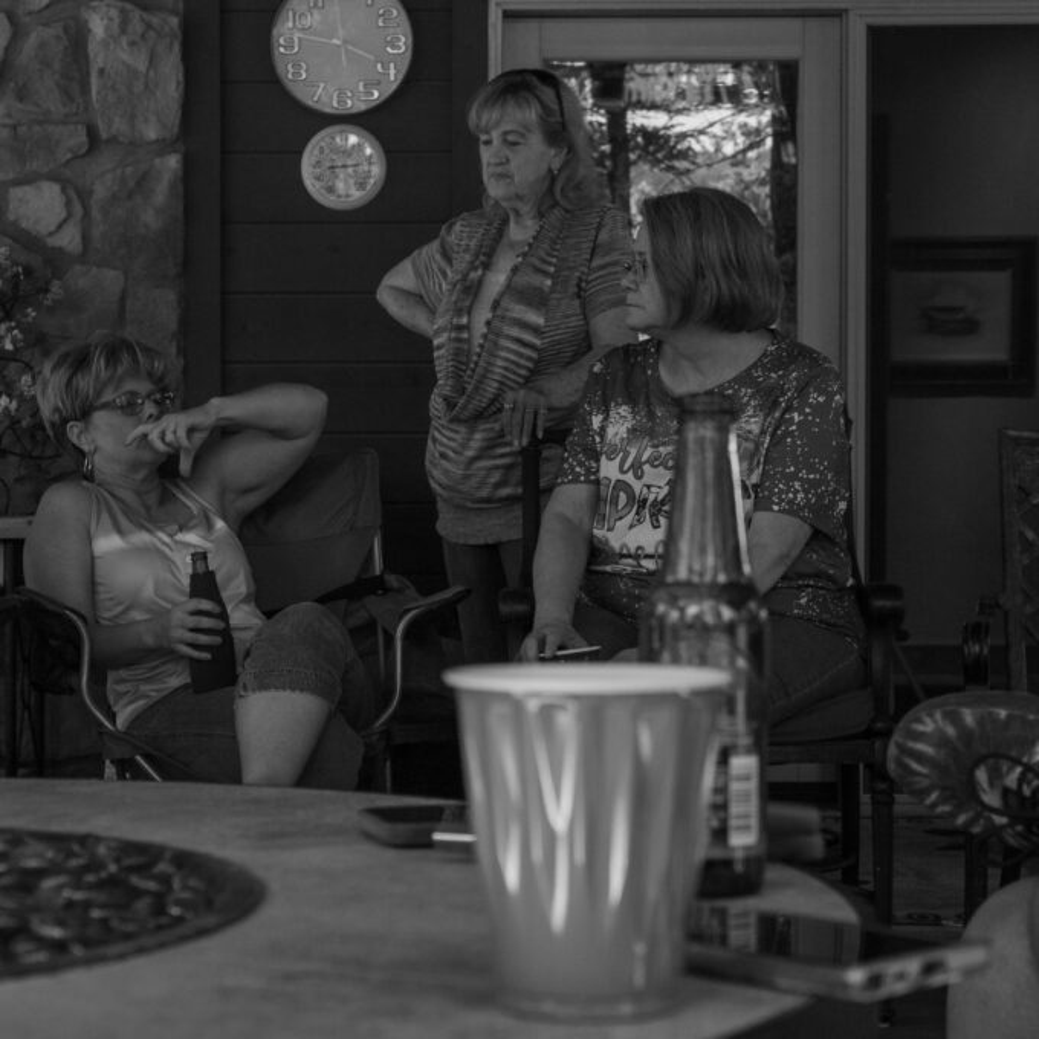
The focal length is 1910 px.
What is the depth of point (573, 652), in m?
2.535
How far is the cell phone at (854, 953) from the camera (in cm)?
93.0
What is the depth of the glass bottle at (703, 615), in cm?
113.3
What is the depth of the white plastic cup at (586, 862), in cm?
82.2
